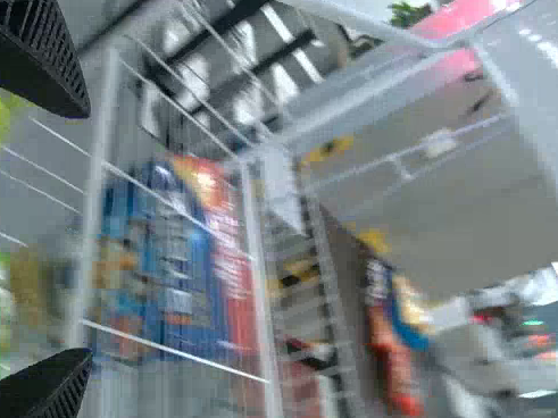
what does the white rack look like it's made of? it looks like it's made of white-coated metal wire.
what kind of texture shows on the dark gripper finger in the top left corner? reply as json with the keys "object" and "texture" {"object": "gripper finger", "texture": "ridged"}
Roughly how far is the rack @ (255, 247) from the point at (241, 228) in the actual scene (millimeters)? Format: JSON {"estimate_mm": 33}
Which is further into the scene, the point at (514, 242) or the point at (197, 252)? Format: JSON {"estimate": "point at (514, 242)"}
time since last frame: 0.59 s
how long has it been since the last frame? 0.59 s
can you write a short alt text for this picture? a blurry, tilted view of colorful packages behind white wire racks in what looks like a store.
